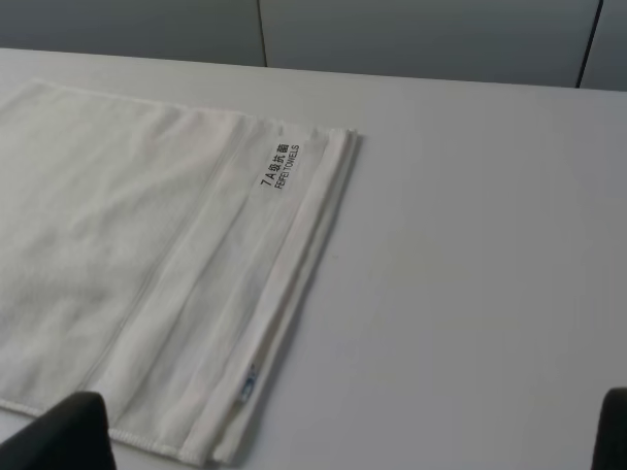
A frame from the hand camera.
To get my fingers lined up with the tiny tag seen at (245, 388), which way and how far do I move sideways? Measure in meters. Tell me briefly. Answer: 0.058 meters to the left to line up with the tiny tag seen at (245, 388).
